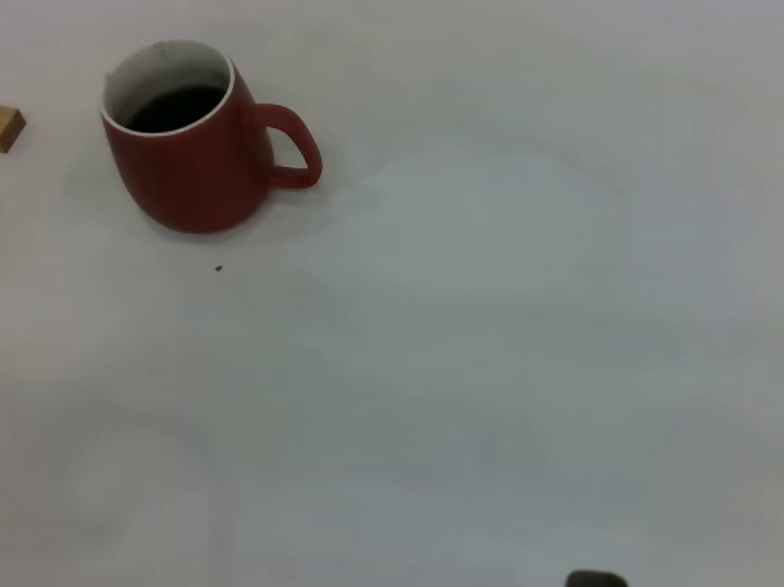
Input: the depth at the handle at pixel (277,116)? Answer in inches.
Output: Close to 22.2 in.
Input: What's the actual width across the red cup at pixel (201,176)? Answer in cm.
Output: 9.0 cm or so.
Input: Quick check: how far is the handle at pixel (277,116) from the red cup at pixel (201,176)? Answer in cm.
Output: They're about 5.8 cm apart.
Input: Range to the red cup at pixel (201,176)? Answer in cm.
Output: 55.7 cm, roughly.
